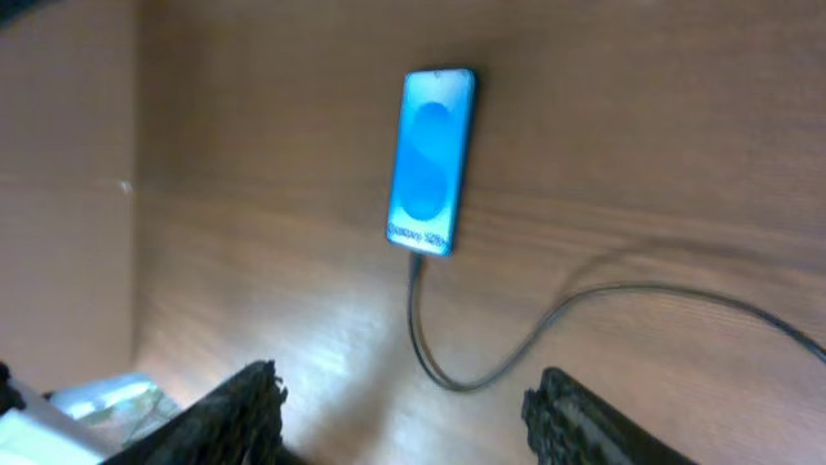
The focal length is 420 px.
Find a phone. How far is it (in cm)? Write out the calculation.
Pixel: (440, 89)
Endpoints: (418, 251), (442, 70)
Apparent span = √((442 - 418)² + (251 - 70)²) = 183 px
True span ≈ 15.9 cm
Depth = focal length × true span / apparent span = 420 × 15.9 / 183 = 36.5 cm
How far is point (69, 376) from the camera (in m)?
0.804
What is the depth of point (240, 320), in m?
0.595
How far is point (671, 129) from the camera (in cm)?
26.2
